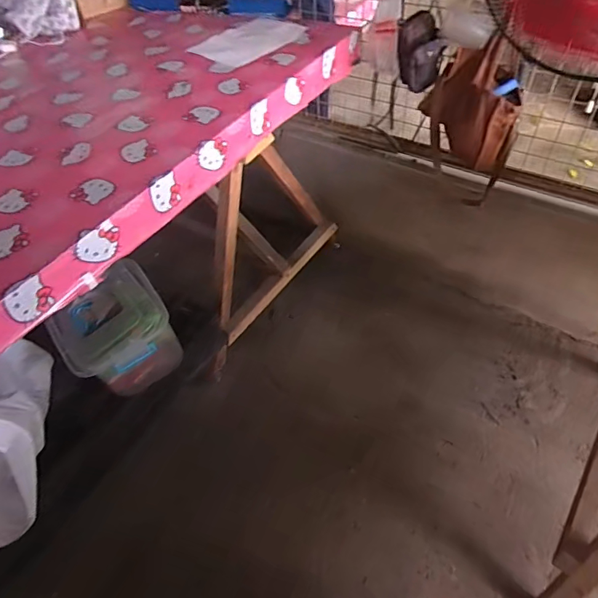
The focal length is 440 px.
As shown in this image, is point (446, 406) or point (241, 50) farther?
point (446, 406)

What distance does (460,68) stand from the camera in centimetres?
112.2

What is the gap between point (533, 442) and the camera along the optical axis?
1.325 meters

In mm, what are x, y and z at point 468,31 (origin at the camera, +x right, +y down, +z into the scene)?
(426, -671, 1092)

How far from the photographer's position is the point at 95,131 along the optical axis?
39.35 inches

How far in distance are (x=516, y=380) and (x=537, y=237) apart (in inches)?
20.76

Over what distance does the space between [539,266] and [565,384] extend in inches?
16.83

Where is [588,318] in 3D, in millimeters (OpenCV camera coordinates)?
(996, 69, 1497)

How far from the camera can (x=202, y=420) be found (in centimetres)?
138.7

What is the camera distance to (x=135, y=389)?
116.4 centimetres

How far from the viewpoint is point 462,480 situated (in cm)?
126.5

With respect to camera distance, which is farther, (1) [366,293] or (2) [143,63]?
(1) [366,293]

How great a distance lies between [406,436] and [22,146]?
1285 mm

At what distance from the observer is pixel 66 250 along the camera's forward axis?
75.5cm

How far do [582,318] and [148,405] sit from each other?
1.462 metres

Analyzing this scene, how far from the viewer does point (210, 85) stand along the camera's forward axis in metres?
1.105

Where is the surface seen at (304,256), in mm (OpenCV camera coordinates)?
(20, -160, 1624)

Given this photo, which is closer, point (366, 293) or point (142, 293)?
point (142, 293)

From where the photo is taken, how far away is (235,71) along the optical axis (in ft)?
3.740

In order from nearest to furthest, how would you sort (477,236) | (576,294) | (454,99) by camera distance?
(454,99) → (576,294) → (477,236)

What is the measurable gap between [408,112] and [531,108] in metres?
0.350

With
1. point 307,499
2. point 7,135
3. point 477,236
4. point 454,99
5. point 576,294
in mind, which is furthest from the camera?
point 477,236

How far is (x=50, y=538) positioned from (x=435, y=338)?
133.1cm
